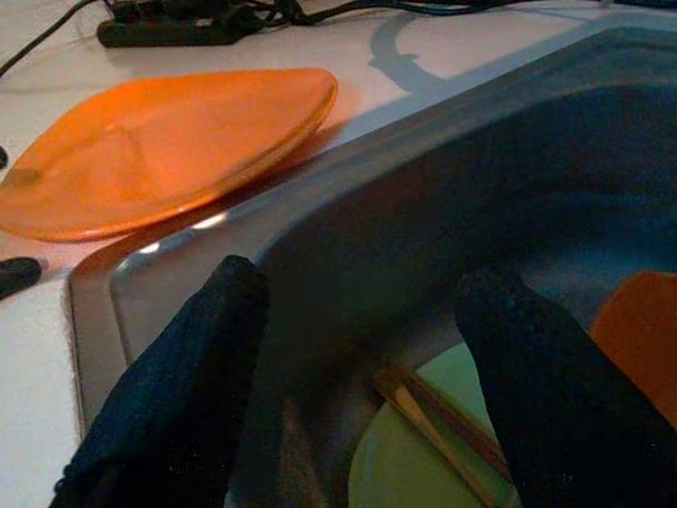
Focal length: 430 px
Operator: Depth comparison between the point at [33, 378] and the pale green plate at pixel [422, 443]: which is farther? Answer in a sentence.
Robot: The pale green plate at pixel [422, 443] is the more distant one.
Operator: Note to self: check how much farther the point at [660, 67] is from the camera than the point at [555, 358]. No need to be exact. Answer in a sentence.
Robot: It's 244 millimetres deeper.
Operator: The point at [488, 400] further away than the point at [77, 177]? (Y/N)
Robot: N
